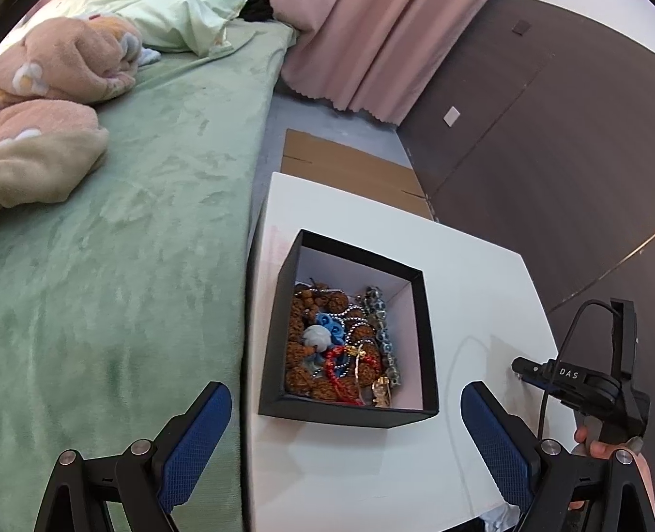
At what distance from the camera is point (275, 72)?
59.5 centimetres

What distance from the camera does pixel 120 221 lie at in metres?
0.217

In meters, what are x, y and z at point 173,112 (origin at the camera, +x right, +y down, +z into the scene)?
(-0.217, -0.221, 0.340)

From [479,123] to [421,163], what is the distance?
1.391 feet

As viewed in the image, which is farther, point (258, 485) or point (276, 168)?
point (276, 168)

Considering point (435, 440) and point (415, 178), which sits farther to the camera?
point (415, 178)

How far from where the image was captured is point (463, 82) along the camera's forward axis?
117.1 centimetres

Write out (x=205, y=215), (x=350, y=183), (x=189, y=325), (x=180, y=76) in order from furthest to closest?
1. (x=350, y=183)
2. (x=180, y=76)
3. (x=205, y=215)
4. (x=189, y=325)

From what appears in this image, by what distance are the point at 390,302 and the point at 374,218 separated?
0.134 m

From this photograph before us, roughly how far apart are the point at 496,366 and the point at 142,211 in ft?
1.324

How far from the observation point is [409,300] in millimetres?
230

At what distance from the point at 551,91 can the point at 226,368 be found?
3.995 feet

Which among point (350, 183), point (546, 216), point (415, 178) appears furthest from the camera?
point (415, 178)

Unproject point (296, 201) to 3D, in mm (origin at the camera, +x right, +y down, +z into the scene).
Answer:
(-33, -70, 315)

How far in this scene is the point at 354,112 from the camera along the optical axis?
1.569 m

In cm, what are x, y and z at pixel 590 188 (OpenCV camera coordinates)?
(73.4, -25.1, 58.0)

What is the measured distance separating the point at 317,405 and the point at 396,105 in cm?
176.5

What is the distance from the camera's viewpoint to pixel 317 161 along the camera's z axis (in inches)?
47.35

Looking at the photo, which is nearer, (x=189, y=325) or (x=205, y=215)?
(x=189, y=325)

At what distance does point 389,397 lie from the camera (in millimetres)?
200

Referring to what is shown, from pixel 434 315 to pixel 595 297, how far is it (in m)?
0.625

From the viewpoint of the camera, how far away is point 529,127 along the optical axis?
0.802 m

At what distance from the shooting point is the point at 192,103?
1.212ft
